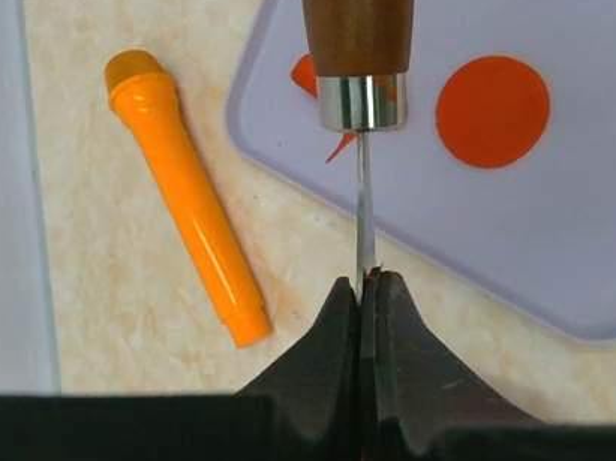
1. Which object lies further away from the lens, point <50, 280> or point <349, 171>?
Point <50, 280>.
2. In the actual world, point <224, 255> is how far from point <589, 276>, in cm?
Approximately 23.8 centimeters.
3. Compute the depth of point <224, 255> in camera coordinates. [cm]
Approximately 44.9 centimeters.
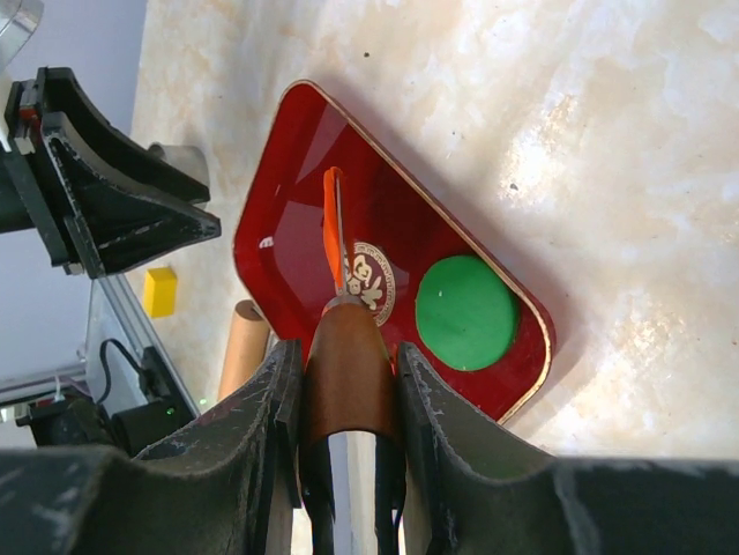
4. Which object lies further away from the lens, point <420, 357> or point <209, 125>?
Point <209, 125>.
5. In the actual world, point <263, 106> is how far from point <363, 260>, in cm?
Approximately 15.5 centimeters.
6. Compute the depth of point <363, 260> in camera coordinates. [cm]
Approximately 31.6 centimeters.
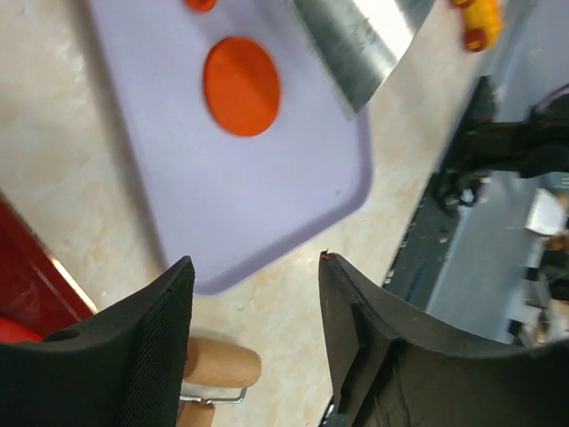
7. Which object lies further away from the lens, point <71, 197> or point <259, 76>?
Point <259, 76>.
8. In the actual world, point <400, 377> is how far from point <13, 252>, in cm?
Approximately 18.3 centimeters.
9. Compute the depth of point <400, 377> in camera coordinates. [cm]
Approximately 7.0 centimeters.
